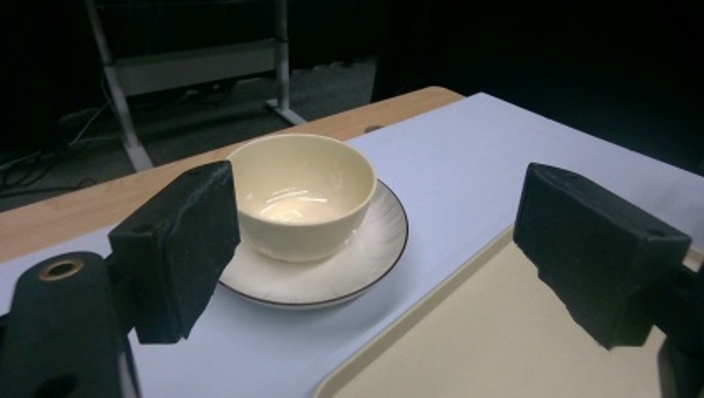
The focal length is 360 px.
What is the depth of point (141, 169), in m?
1.479
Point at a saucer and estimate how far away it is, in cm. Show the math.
Pixel: (324, 282)
Edges: (243, 294), (407, 221)
Size in pixels = √((407 - 243)² + (294 - 221)²) = 180 px
True size ≈ 14.4 cm
Depth = focal length × true size / size in pixels = 360 × 14.4 / 180 = 28.8 cm
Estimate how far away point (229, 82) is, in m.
2.157
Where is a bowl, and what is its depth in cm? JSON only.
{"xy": [304, 176], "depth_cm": 34.1}
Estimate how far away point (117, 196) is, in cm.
38.0
